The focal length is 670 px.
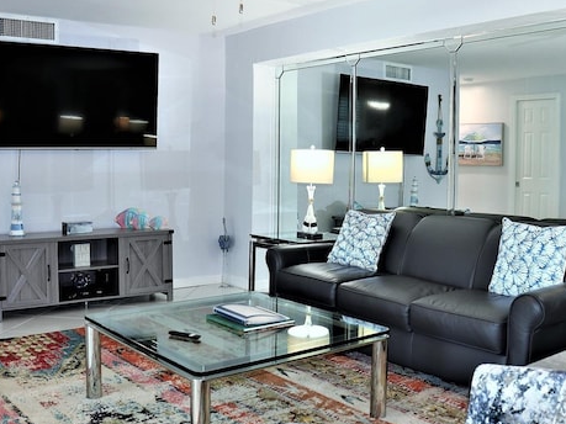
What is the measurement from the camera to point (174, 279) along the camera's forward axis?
6378mm

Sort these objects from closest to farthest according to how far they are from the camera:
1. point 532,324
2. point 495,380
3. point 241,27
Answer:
1. point 495,380
2. point 532,324
3. point 241,27

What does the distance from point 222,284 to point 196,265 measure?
319mm

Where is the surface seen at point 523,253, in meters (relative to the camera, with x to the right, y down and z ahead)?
(1.34, 0.23, 3.83)

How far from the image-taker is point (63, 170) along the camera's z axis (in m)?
5.67

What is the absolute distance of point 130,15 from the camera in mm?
5403

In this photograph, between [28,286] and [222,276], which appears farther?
[222,276]

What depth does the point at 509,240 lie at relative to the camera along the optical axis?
392 cm

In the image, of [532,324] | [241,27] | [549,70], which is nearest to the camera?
[532,324]

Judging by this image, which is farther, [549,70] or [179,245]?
[179,245]

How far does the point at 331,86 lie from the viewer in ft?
18.6

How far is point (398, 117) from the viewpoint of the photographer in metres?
5.22

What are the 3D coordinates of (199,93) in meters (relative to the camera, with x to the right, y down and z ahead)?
(-0.81, -1.15, 6.38)

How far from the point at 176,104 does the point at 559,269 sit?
382cm

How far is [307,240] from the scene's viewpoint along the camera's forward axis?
562 centimetres

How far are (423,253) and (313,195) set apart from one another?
5.05 feet

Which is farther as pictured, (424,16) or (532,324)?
(424,16)

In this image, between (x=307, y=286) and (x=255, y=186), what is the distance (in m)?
1.95

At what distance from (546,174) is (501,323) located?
1362 mm

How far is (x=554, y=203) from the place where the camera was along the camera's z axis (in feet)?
14.0

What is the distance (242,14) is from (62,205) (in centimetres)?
224

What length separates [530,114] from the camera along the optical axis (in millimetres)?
4382

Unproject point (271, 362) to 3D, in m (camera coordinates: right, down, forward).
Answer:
(-0.05, 0.62, 2.76)
